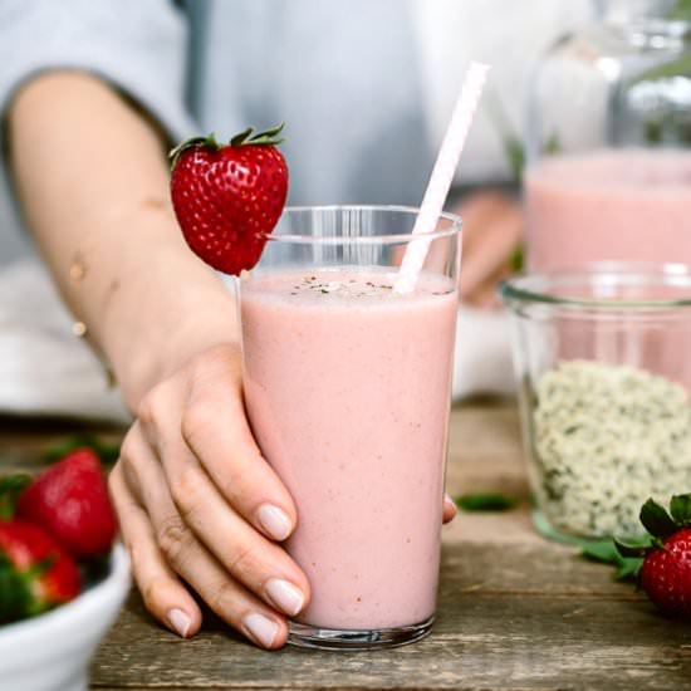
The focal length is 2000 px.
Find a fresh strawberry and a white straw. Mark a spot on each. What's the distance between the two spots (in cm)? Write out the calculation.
Fresh strawberry: pixel (229, 196), depth ≈ 63.5 cm
White straw: pixel (441, 176), depth ≈ 68.1 cm
Gap across the image ≈ 7.0 cm
Depth gap = 68.1 - 63.5 = 4.6 cm
Distance = sqrt(gap across the image^2 + depth gap^2) = sqrt(7.0^2 + 4.6^2) = 8.4 cm
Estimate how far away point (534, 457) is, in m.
0.823
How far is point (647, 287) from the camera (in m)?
0.886
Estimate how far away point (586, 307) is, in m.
0.815
